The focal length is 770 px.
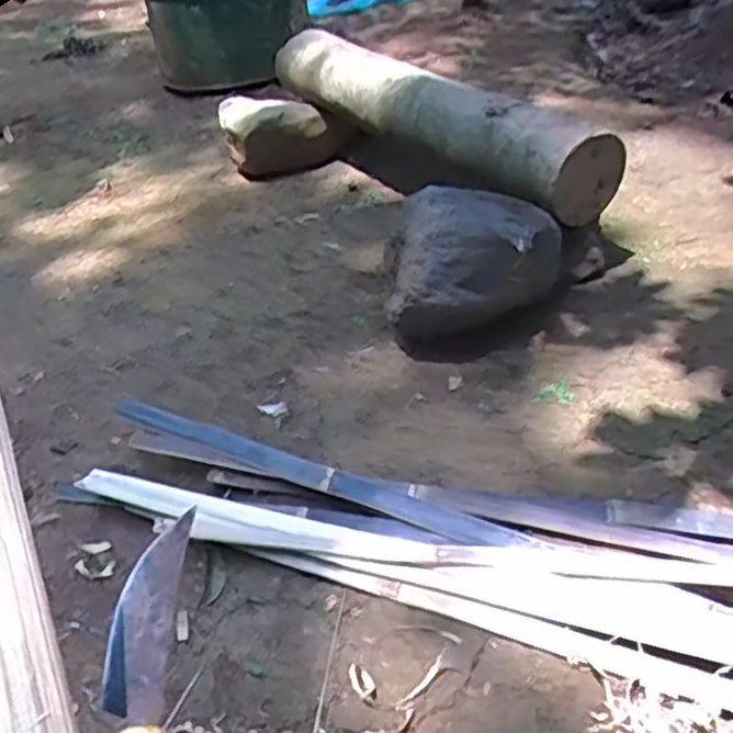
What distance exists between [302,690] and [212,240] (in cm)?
111.4

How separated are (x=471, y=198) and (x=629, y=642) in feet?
2.19

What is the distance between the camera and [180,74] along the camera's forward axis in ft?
8.69

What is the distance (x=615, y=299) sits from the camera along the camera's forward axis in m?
1.28

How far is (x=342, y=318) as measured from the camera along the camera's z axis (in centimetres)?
131.2

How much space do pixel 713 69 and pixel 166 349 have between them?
1.83 m

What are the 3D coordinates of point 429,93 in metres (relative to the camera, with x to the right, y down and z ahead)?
(0.121, -0.523, 1.474)

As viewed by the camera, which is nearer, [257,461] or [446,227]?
[257,461]

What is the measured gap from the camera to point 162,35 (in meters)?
2.58

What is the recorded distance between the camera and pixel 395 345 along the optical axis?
124.6 centimetres

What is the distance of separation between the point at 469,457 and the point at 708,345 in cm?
43.2

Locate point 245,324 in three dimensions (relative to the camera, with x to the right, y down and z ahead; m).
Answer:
(-0.217, -0.076, 1.379)

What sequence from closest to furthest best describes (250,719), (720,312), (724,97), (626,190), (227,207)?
1. (250,719)
2. (720,312)
3. (626,190)
4. (227,207)
5. (724,97)

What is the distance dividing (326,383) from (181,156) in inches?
48.04

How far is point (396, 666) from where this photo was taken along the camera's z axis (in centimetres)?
78.1

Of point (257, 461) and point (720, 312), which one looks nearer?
point (257, 461)

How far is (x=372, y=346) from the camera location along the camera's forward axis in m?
1.25

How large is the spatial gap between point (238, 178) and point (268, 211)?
22.5 cm

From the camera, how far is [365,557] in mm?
877

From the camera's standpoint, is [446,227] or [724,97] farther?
[724,97]

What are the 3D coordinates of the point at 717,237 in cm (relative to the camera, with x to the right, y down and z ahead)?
(64.7, -23.8, 141.8)

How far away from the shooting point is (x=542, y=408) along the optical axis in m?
1.09

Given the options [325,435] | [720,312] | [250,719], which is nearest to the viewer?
[250,719]
